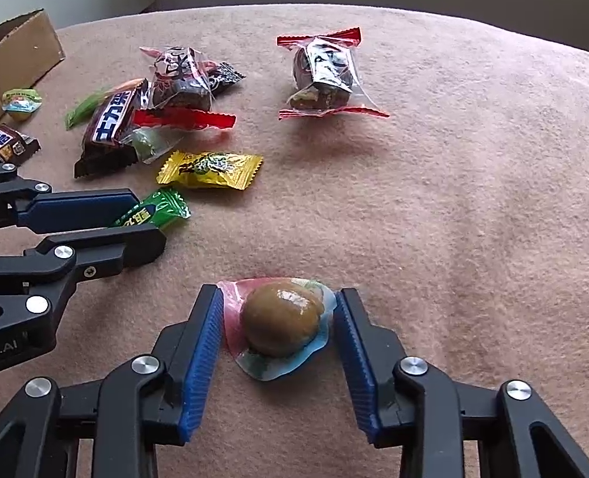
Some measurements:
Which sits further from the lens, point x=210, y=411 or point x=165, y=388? point x=210, y=411
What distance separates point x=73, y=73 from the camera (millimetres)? 267
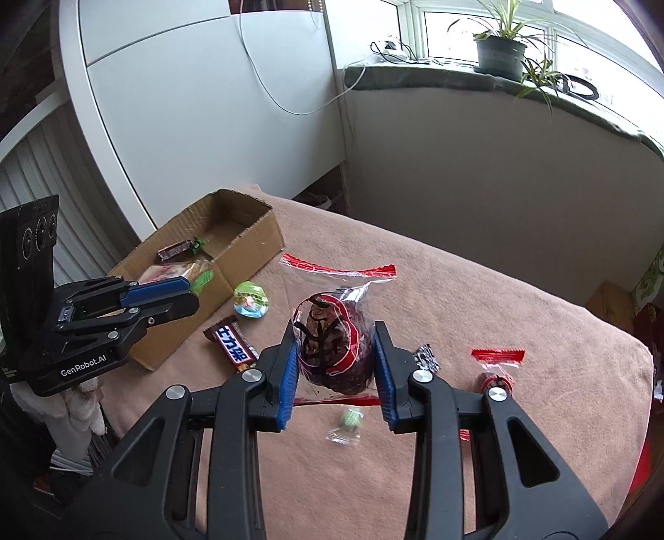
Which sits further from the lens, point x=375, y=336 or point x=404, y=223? point x=404, y=223
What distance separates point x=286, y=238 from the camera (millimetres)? 358
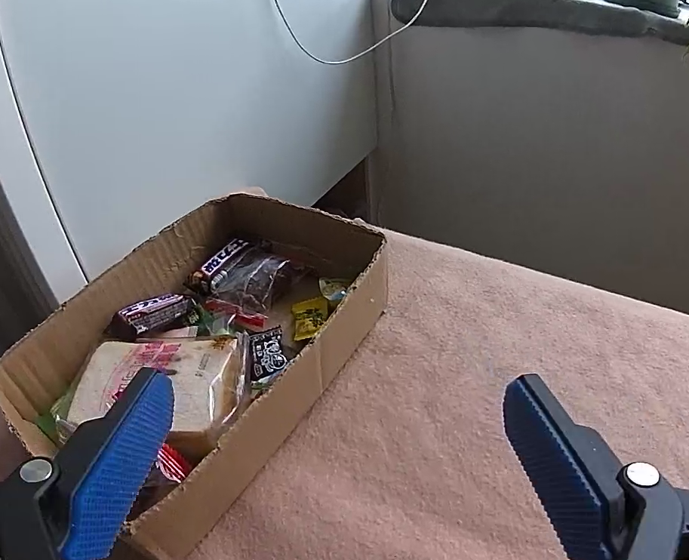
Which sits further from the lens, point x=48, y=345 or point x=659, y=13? point x=659, y=13
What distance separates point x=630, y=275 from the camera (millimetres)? 731
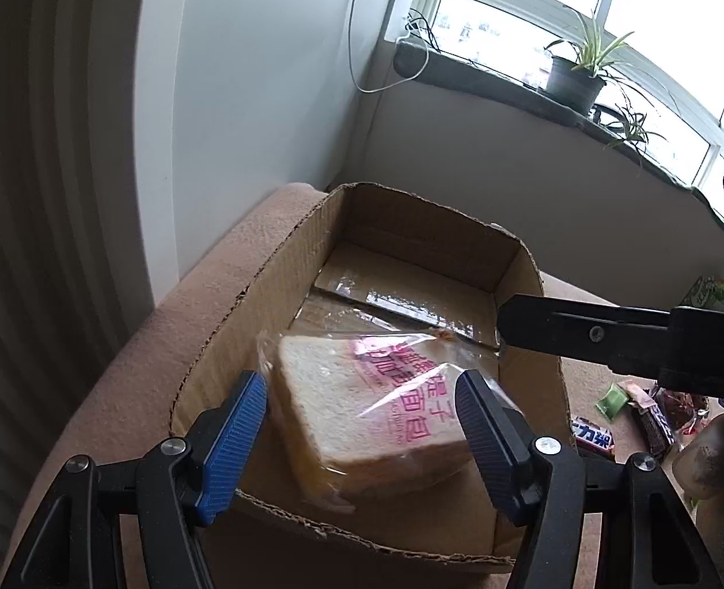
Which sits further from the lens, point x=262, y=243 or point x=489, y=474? point x=262, y=243
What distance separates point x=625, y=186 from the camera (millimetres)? 639
